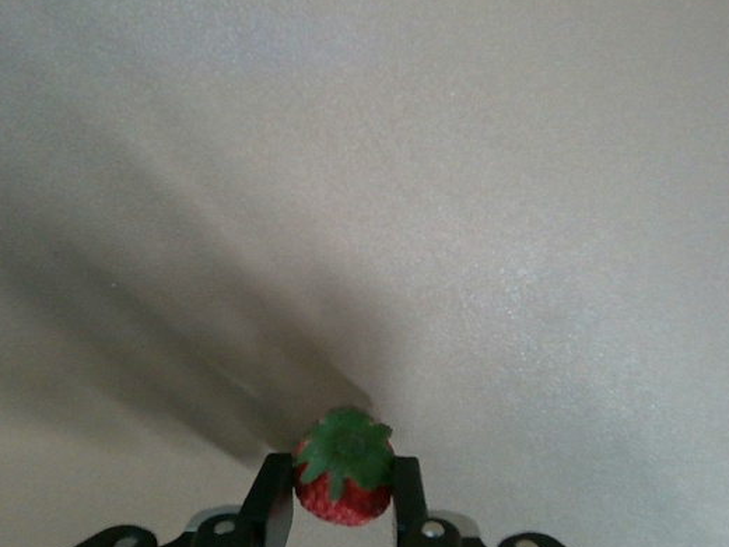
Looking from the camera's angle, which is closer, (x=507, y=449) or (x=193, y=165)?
(x=193, y=165)

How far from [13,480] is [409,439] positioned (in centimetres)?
12.1

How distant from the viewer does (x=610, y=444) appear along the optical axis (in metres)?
0.17

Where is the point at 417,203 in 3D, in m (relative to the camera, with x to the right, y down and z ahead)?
(0.015, -0.019, 0.152)

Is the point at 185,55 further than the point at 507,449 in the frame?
No

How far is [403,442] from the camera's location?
0.17m

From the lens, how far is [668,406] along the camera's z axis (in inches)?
6.83

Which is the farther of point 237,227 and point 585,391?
point 585,391

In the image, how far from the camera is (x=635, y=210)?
0.16 meters

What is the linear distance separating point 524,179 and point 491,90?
0.03 meters

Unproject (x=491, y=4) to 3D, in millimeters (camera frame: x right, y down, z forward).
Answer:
(33, -69, 142)

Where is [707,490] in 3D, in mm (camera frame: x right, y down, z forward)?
(120, 76, 183)

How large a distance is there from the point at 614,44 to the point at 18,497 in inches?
8.51

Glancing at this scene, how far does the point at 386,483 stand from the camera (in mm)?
145

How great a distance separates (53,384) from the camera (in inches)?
6.12

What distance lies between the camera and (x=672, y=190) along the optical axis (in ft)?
0.51

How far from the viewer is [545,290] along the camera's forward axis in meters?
0.16

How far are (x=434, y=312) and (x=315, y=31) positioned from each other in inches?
3.23

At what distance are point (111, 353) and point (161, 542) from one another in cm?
6.5

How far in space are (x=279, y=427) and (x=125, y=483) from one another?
51mm

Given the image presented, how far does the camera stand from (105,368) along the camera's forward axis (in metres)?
0.15
